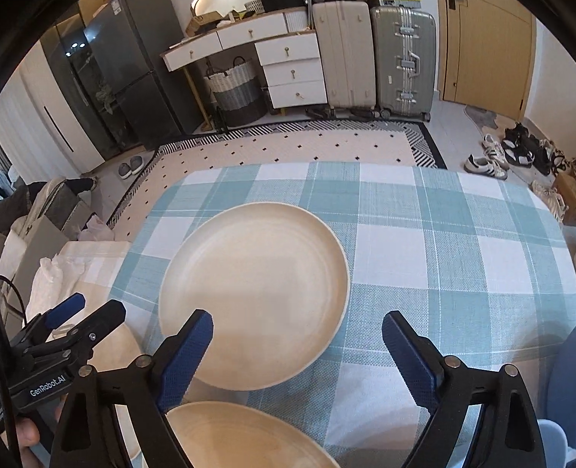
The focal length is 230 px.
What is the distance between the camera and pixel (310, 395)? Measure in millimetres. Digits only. 174
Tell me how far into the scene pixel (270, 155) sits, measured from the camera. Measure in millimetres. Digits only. 1324
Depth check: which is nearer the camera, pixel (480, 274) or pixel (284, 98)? pixel (480, 274)
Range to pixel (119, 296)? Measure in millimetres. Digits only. 290
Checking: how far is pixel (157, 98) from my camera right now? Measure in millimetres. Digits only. 1464
